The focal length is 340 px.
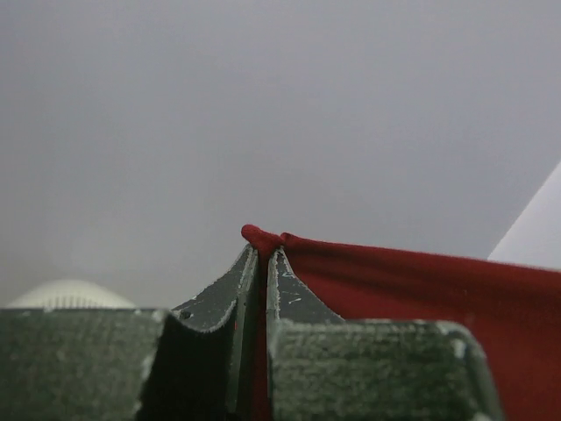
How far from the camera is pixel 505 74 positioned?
0.646 m

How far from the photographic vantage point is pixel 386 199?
0.756 metres

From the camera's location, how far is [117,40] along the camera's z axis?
0.472m

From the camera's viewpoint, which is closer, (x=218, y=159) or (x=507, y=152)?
(x=218, y=159)

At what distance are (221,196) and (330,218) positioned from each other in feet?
0.794

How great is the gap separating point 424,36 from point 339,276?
1.829 ft

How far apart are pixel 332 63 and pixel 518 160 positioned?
52.9cm

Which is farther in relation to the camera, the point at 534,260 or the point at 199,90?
the point at 534,260

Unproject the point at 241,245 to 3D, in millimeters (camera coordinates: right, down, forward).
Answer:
(-79, 68, 723)

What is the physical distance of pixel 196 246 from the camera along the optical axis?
2.291 ft

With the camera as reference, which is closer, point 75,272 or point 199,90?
point 199,90

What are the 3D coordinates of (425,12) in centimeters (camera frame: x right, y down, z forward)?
(23.3, -31.9, 54.1)

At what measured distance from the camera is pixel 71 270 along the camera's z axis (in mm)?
657

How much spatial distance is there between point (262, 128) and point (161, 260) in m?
0.336

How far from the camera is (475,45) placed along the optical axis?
1.955 ft

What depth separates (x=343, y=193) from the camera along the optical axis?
2.361 feet

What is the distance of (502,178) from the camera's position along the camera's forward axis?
2.627ft

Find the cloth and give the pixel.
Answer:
[421, 285]
